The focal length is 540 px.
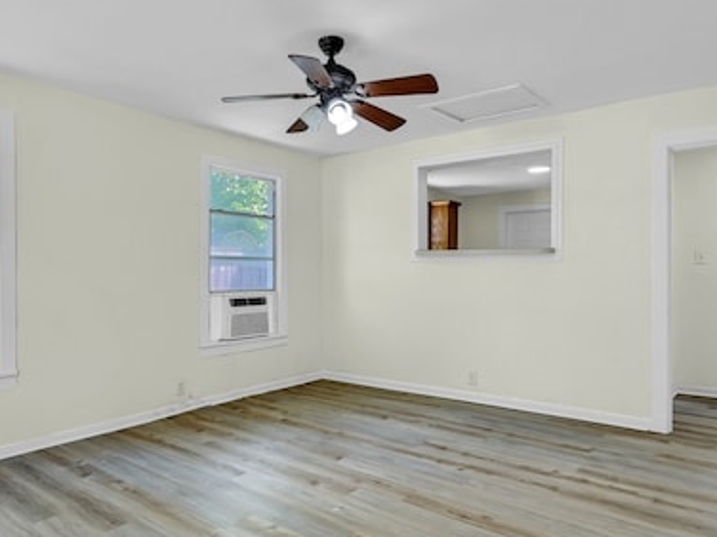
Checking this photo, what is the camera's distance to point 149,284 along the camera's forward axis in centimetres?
439

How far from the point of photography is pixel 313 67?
2.72 metres

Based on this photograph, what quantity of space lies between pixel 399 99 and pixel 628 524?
3040mm

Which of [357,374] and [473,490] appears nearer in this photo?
[473,490]

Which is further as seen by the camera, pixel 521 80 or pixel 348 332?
pixel 348 332

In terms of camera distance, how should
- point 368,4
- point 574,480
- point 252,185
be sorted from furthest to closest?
point 252,185 → point 574,480 → point 368,4

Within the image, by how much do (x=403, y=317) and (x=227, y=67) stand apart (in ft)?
10.1

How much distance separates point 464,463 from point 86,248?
3.06 metres

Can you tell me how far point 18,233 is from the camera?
352 cm

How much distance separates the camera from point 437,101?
423 cm

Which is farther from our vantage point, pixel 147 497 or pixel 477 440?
pixel 477 440

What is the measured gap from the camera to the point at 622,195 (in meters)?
4.41

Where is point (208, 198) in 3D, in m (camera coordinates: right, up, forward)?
(-1.39, 0.64, 4.91)

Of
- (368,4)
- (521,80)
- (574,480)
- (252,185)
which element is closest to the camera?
(368,4)

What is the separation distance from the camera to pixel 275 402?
502cm

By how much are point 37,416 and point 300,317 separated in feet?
9.29

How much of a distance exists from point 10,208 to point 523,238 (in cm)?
718

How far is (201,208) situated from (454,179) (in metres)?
3.66

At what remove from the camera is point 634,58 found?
3493 millimetres

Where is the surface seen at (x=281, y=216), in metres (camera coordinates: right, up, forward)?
(-0.83, 0.55, 5.67)

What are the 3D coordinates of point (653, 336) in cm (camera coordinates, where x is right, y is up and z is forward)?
(218, -51, 424)

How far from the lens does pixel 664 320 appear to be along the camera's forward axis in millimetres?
4202

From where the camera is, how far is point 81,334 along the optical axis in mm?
3891
